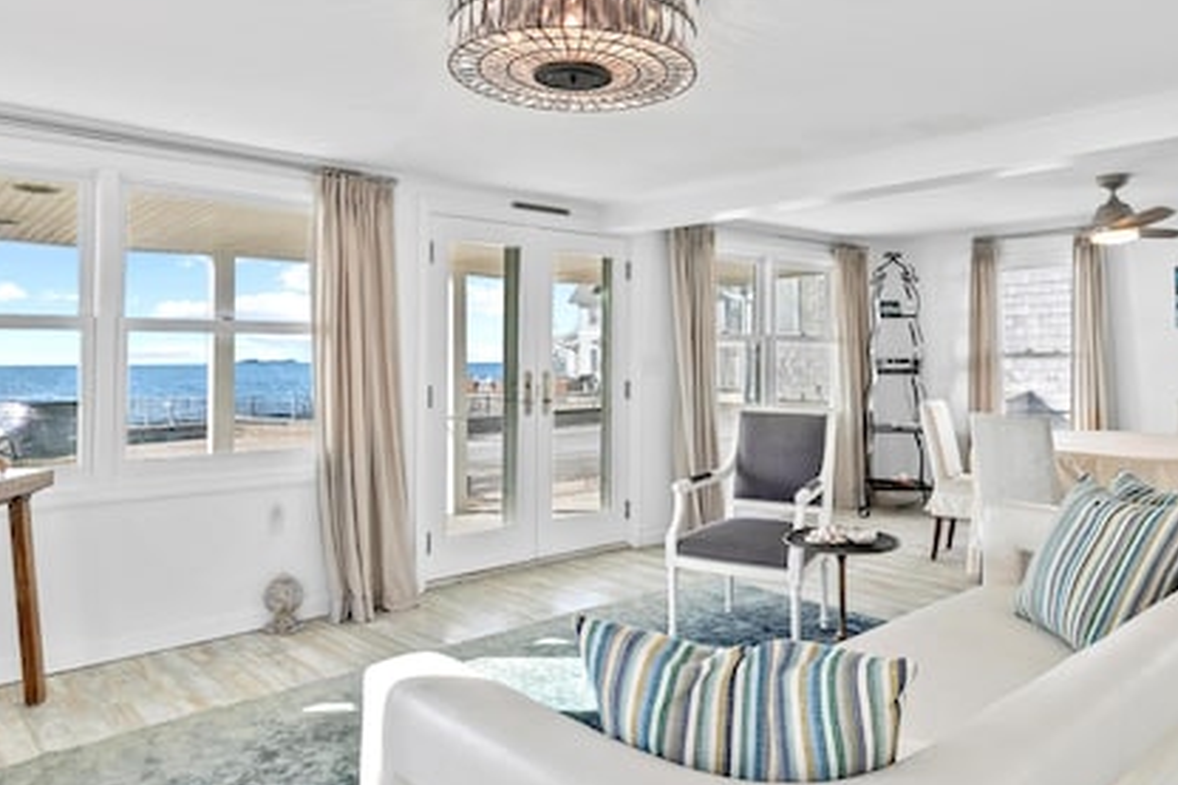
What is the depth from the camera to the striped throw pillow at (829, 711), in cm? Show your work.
Edge pixels: (729, 711), (901, 711)
Real size across the line of sight: about 21.9 cm
Size in the image = 901 - 729 = 172 px
Focal length: about 870 px
Depth = focal length * real size / size in the image = 870 * 21.9 / 172 = 110.8 cm
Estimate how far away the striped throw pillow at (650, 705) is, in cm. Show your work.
Edge pixels: (577, 625), (742, 659)
Real size across the line of sight: about 23.0 cm
Size in the image = sqrt((742 - 577)^2 + (659 - 625)^2) = 168 px
Depth = focal length * real size / size in the image = 870 * 23.0 / 168 = 119.1 cm
